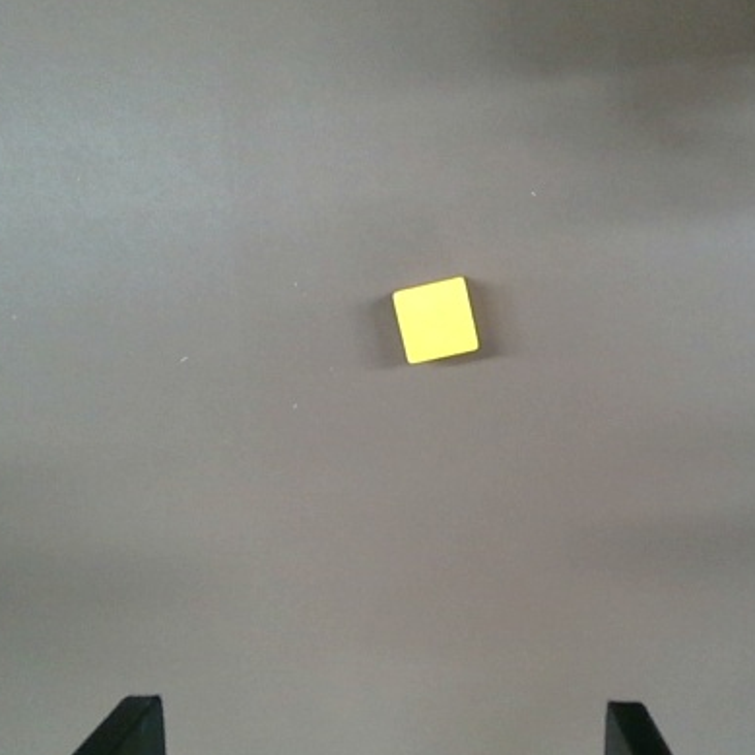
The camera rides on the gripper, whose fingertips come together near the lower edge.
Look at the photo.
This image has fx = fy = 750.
How should the jaws travel relative to themselves to get to the smooth yellow block at pixel <433, 309>? -> Move 0.9 cm right, 11.2 cm up and 35.1 cm forward.
